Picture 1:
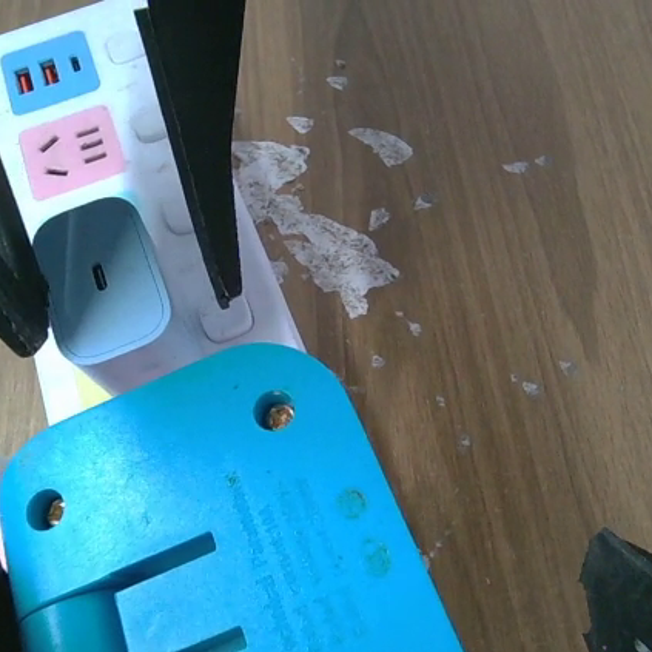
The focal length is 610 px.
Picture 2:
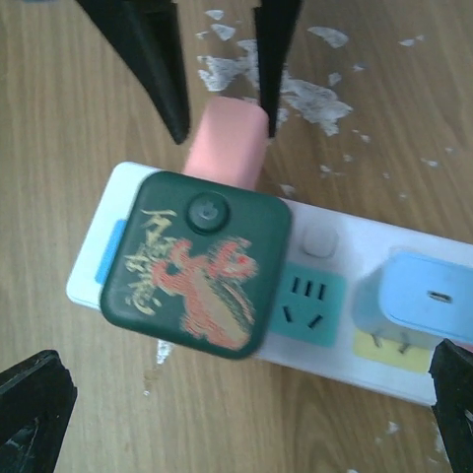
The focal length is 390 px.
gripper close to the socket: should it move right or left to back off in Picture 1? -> right
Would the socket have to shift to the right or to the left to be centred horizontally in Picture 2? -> left
